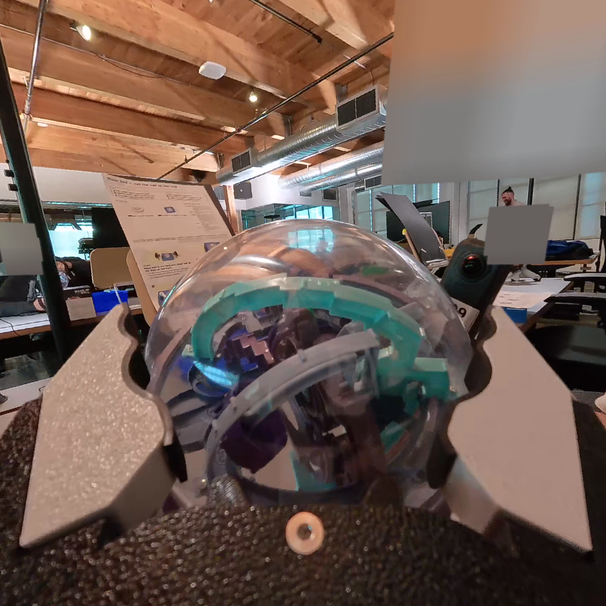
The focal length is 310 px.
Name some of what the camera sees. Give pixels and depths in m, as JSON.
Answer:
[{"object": "slanted instruction board", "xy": [170, 232], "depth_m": 0.830}, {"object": "black pole", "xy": [14, 161], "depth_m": 0.861}, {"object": "maze ball", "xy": [309, 356], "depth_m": 0.110}]

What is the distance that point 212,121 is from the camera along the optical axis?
4979mm

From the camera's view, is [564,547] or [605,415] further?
[605,415]

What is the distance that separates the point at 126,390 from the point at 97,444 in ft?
0.052

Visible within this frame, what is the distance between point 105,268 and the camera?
179.2 cm

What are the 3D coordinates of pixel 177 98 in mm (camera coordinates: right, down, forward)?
(-1764, -2869, 4599)

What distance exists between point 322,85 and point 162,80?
2.237m

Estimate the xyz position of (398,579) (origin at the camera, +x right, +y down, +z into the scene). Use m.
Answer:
(0.014, 0.040, 0.042)

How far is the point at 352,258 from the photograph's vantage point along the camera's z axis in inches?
5.44

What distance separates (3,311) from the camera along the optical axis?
201.1 cm

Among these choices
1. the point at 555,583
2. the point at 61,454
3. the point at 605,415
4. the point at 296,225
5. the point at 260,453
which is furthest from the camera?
the point at 605,415

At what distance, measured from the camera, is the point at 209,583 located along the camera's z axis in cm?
4.2

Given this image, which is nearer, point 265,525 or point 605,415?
point 265,525

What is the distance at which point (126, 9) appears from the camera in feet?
9.910

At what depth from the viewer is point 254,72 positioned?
13.064 feet

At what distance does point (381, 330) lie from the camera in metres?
0.117

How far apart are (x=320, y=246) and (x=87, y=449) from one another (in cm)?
11.0

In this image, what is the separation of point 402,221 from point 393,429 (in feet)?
5.290
